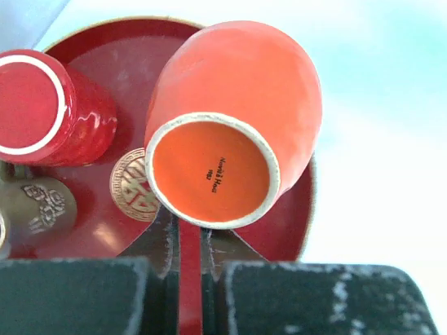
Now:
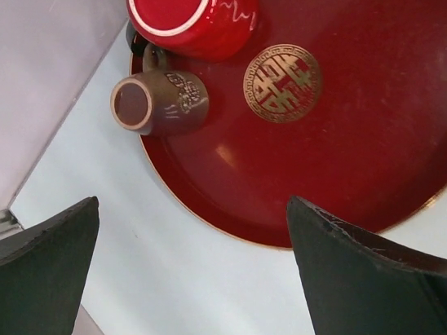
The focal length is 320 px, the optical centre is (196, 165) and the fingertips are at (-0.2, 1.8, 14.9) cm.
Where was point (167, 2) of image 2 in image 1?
[19, 121]
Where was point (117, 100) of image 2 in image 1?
out of view
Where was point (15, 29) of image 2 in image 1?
out of view
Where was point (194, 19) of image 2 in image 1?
[51, 134]
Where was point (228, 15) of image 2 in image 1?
[87, 126]
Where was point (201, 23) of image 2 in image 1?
[60, 137]
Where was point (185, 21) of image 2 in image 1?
[41, 138]
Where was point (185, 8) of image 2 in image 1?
[40, 125]
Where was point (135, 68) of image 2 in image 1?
out of view
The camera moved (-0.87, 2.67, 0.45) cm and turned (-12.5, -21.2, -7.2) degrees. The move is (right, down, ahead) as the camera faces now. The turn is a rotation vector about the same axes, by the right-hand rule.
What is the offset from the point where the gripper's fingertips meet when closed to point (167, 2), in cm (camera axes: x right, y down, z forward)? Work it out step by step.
Same point in image 1: (19, 121)
Lens distortion: small
With the camera's turn undone = (19, 121) rotated by (12.5, 21.2, 7.2) degrees = (157, 42)
Parallax in y = 42 - 2 = 40 px
Pixels from centre = 42 - 165 = -123 px
Depth = (focal length · move down - pixels from centre · move ahead) / parallax = (320 · 2.67 - (-123) · 0.45) / 40 = (854.4 - (-55.35)) / 40 = 909.75 / 40 = 22.7 cm
Right of the camera = (x - centre x) · depth / focal length = (167 - 196) · 22.7 / 320 = -2.1 cm
Down from the camera = (y - centre y) · depth / focal length = (2 - 165) · 22.7 / 320 = -11.6 cm
From the fingertips = (right, down, depth) - fingertips = (-2.1, -11.6, 22.7) - (-0.2, 1.8, 14.9) = (-1.9, -13.4, 7.8) cm
Would closing now pinch that exact spot? no
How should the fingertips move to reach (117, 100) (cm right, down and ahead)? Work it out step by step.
Same point in image 1: out of view, so can't triangulate
Estimated depth ≈ 26.7 cm
Right of the camera = (x - centre x) · depth / focal length = (117 - 196) · 26.7 / 320 = -6.6 cm
Down from the camera = (y - centre y) · depth / focal length = (100 - 165) · 26.7 / 320 = -5.4 cm
From the fingertips = (right, down, depth) - fingertips = (-6.6, -5.4, 26.7) - (-0.2, 1.8, 14.9) = (-6.4, -7.2, 11.8) cm
Would closing now pinch that exact spot? no
